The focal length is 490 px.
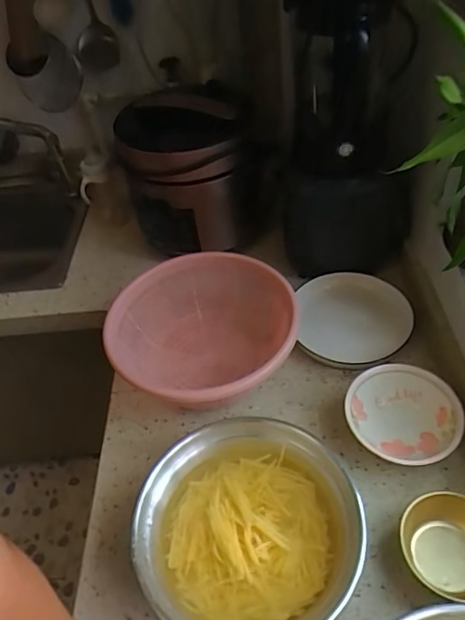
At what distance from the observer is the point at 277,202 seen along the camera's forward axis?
3.222 ft

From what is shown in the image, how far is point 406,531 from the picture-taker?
590 mm

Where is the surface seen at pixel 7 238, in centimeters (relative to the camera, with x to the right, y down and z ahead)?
(-60.6, -19.3, 131.4)

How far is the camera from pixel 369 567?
57.8 centimetres

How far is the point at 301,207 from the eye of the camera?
37.74 inches

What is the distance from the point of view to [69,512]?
4.743 feet

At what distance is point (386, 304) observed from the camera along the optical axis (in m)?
0.821

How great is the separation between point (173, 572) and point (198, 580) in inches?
1.21

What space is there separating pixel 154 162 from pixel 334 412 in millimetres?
505

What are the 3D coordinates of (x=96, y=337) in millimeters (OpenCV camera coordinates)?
(-322, 64, 1161)

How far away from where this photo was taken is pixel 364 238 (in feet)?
3.152

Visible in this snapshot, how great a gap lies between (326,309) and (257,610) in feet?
1.597

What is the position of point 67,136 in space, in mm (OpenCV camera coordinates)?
(-377, -395, 1118)

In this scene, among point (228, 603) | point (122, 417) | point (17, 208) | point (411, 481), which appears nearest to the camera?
point (228, 603)

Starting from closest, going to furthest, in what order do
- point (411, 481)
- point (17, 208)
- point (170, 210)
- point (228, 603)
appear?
point (228, 603)
point (411, 481)
point (170, 210)
point (17, 208)

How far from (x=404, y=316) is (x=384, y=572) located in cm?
38.7

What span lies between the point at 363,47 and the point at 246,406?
1.710ft

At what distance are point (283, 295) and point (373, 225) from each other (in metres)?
0.245

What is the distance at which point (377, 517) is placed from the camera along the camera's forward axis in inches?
24.57

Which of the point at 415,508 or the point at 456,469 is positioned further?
the point at 456,469

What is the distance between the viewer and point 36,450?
1.514 metres

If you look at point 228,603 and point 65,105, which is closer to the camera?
point 228,603

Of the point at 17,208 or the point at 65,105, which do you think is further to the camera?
the point at 17,208
